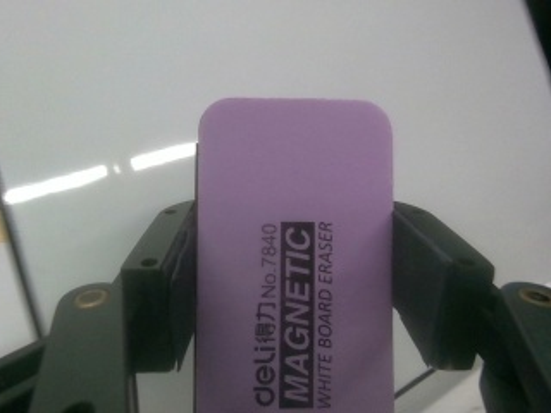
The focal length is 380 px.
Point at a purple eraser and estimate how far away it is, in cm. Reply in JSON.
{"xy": [293, 167], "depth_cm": 8.8}
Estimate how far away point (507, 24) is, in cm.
29.5
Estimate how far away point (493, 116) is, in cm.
26.6
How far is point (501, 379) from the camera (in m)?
0.061
